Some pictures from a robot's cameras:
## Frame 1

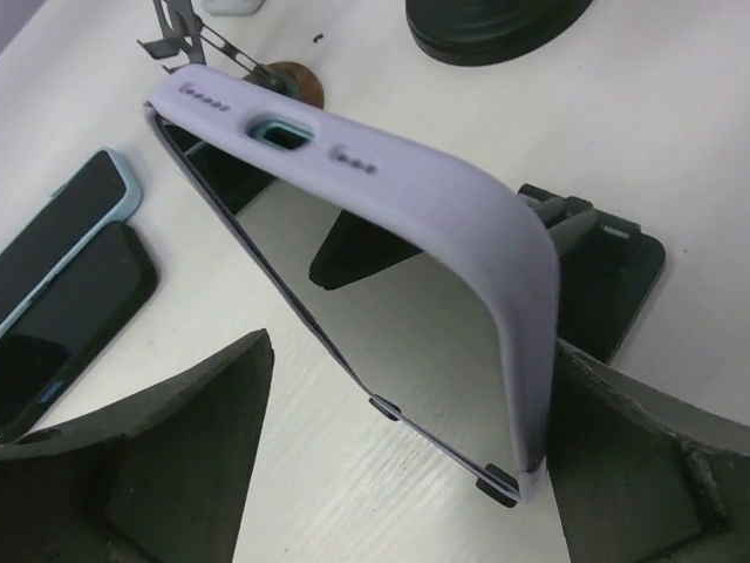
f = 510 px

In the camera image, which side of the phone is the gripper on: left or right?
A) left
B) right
B) right
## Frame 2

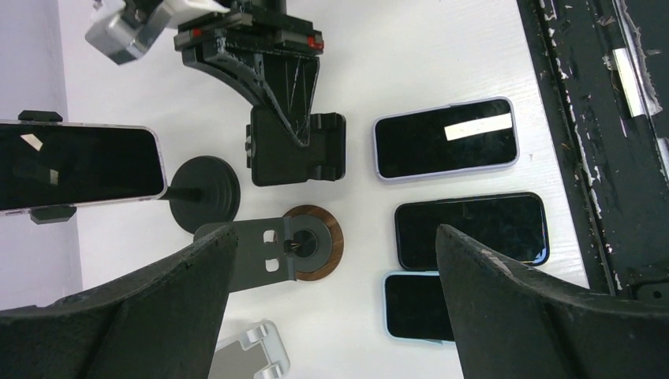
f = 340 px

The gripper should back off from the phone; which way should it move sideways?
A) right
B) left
B) left
